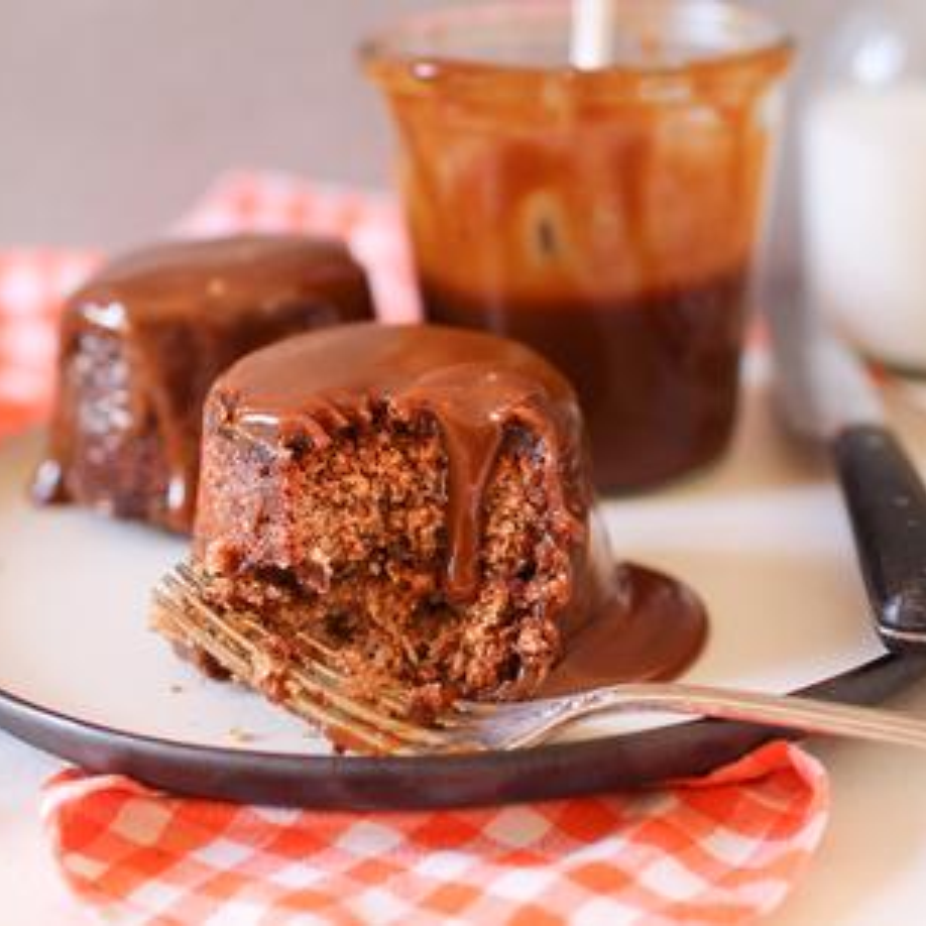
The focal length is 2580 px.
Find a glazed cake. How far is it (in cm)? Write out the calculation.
Position in the image: (397, 512)
Opposite edges: (204, 434), (615, 597)
Apparent size = sqrt((615 - 204)**2 + (597 - 434)**2) = 442 px
Physical size ~ 7.3 cm
Distance = focal length * physical size / apparent size = 2580 * 7.3 / 442 = 42.6 cm
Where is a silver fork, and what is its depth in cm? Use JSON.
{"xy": [788, 712], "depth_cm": 39.5}
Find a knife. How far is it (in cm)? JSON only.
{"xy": [879, 491], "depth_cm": 46.3}
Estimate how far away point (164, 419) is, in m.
0.48
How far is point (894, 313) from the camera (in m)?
0.60
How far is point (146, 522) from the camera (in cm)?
49.4
